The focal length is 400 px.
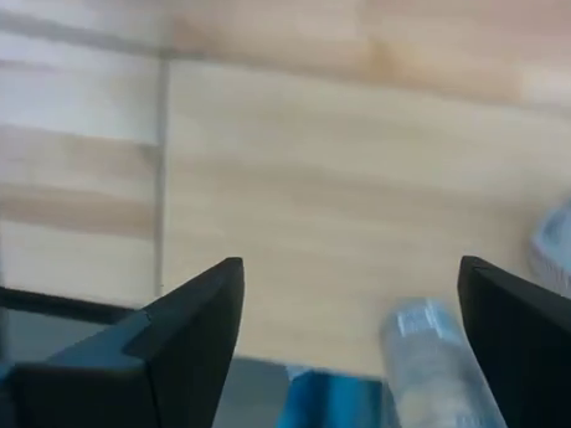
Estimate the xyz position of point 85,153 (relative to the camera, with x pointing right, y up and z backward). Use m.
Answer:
(-0.150, 0.046, -0.318)

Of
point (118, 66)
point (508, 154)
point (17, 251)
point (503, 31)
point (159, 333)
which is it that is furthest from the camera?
point (17, 251)

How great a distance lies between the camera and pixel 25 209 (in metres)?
0.341

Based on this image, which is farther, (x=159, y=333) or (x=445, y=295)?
(x=445, y=295)

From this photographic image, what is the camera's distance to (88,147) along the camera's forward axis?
31.6cm

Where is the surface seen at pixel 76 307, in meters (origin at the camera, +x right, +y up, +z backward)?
(-0.179, -0.080, -0.363)

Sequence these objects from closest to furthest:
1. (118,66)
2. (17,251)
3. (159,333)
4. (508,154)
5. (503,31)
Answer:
(159,333) → (508,154) → (503,31) → (118,66) → (17,251)

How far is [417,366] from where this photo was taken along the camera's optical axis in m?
0.211

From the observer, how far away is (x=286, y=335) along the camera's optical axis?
0.287 metres

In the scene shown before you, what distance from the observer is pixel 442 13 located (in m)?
0.252

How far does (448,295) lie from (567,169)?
10.6 cm

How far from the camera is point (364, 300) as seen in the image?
27.1 cm

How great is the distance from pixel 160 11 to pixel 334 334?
9.81 inches

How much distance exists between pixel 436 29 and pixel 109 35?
0.724 ft

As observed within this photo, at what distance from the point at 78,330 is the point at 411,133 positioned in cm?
32.4

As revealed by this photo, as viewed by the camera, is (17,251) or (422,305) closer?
(422,305)

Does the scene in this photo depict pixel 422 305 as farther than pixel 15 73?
No

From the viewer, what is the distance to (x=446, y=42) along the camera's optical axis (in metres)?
0.257

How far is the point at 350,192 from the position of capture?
24.9 cm

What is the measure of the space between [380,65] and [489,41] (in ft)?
0.236

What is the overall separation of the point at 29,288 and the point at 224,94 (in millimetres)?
257

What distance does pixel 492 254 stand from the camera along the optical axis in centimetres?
24.8

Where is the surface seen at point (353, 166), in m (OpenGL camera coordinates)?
(0.041, 0.029, -0.244)
